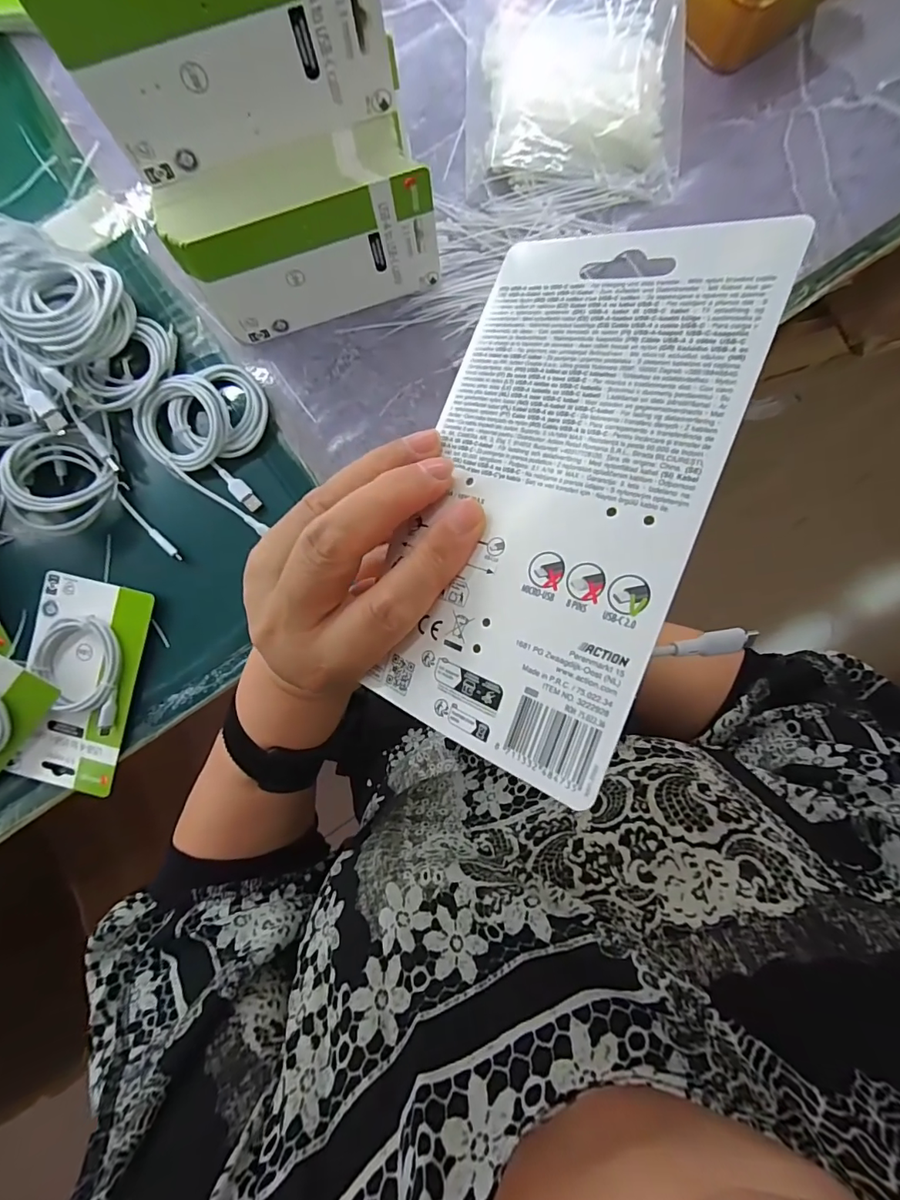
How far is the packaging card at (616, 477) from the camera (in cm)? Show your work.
Opposite edges: (789, 217), (562, 805)
True size ≈ 20.8 cm
Apparent size = √((789 − 562)² + (805 − 217)²) = 630 px
Focal length ≈ 480 px
Depth = focal length × true size ÷ apparent size = 480 × 20.8 ÷ 630 = 15.8 cm
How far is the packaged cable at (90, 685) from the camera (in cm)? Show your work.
Opposite edges: (100, 582), (53, 785)
True size ≈ 18.2 cm
Apparent size = √((100 − 53)² + (785 − 582)²) = 208 px
Depth = focal length × true size ÷ apparent size = 480 × 18.2 ÷ 208 = 42.0 cm
